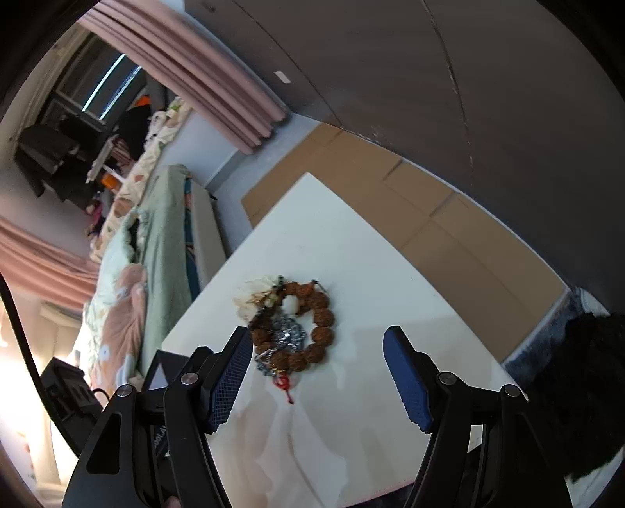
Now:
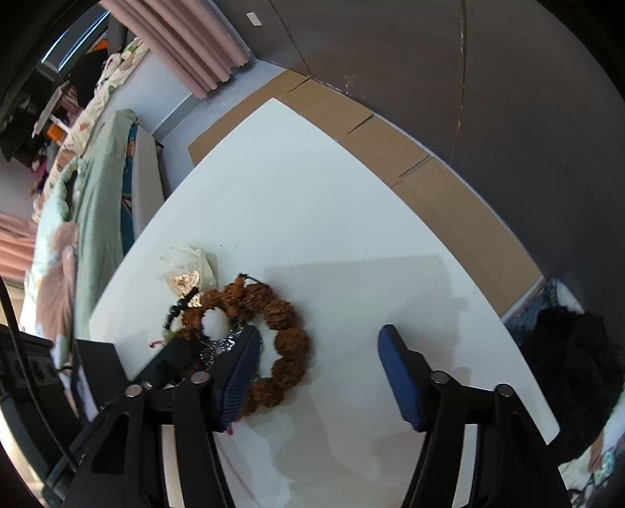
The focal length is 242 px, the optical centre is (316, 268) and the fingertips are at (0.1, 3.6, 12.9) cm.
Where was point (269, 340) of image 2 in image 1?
[309, 331]
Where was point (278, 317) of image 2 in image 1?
[319, 319]
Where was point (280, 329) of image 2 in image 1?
[318, 325]
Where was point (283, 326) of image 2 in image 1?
[320, 325]
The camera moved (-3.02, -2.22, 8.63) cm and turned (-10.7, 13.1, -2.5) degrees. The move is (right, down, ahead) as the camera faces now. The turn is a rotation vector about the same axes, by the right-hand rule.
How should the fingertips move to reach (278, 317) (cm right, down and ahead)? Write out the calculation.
Match in image 1: (319, 319)
Lens distortion: small
Without the rotation = (319, 319) rotated by (10.7, -13.1, 2.5) degrees = (262, 272)
Disparity in y = 272 - 317 = -45 px
Pixels from centre = 272 - 268 = 4 px
Depth = (focal length * move down - pixels from centre * move ahead) / disparity = (242 * (-2.22) - 4 * 8.63) / (-45) = (-537.24 - 34.52) / (-45) = -571.76 / (-45) = 12.7 cm
Right of the camera = (x - centre x) * depth / focal length = (278 - 316) * 12.7 / 242 = -2.0 cm
Down from the camera = (y - centre y) * depth / focal length = (317 - 268) * 12.7 / 242 = 2.6 cm
Offset = (right, down, depth) - fingertips = (-2.0, 2.6, 12.7) - (0.1, 3.6, 12.9) = (-2.1, -1.0, -0.2) cm
Between the fingers? maybe
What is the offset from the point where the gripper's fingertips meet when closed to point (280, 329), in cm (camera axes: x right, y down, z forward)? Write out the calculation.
Match in image 1: (318, 325)
Lens distortion: small
Without the rotation = (318, 325) rotated by (10.7, -13.1, 2.5) degrees = (261, 278)
Disparity in y = 278 - 329 = -51 px
Pixels from centre = 278 - 268 = 10 px
Depth = (focal length * move down - pixels from centre * move ahead) / disparity = (242 * (-2.22) - 10 * 8.63) / (-51) = (-537.24 - 86.3) / (-51) = -623.54 / (-51) = 12.2 cm
Right of the camera = (x - centre x) * depth / focal length = (280 - 316) * 12.2 / 242 = -1.8 cm
Down from the camera = (y - centre y) * depth / focal length = (329 - 268) * 12.2 / 242 = 3.1 cm
Offset = (right, down, depth) - fingertips = (-1.8, 3.1, 12.2) - (0.1, 3.6, 12.9) = (-1.9, -0.5, -0.7) cm
Between the fingers? yes
